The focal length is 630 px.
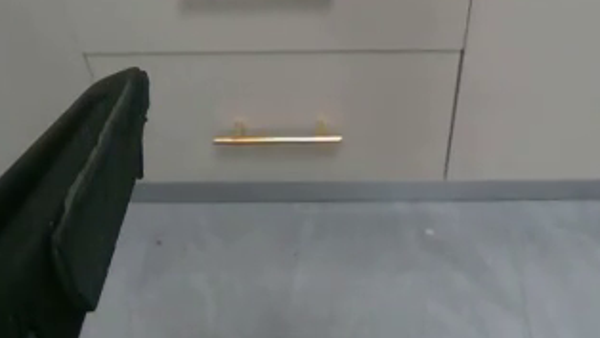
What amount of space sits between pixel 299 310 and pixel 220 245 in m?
0.15

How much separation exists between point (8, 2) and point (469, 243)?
63.0 centimetres

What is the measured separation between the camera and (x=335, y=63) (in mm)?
706

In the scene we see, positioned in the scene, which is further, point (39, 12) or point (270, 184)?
point (270, 184)

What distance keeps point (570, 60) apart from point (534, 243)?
27.0cm

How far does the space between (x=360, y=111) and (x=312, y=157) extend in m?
0.11

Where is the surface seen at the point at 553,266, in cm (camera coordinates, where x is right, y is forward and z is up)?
(33.1, 81.1, -12.7)

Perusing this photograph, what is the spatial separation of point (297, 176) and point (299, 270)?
0.13m

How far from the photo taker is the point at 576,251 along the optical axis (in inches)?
32.37

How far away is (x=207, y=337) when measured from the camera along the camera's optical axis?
80.2cm

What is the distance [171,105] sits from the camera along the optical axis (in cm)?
77.5

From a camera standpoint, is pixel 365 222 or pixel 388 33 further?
pixel 365 222

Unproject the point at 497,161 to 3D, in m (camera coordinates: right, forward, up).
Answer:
(0.266, 0.826, 0.011)

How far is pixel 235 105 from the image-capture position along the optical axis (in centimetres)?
76.9

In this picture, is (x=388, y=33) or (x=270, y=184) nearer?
(x=388, y=33)

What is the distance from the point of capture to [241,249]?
0.88 metres

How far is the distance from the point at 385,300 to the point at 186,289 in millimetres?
258

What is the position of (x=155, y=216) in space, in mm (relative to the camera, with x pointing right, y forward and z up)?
(-204, 922, -65)

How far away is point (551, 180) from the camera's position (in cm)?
85.5

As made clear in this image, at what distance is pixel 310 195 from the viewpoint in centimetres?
90.8

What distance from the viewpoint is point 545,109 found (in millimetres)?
745
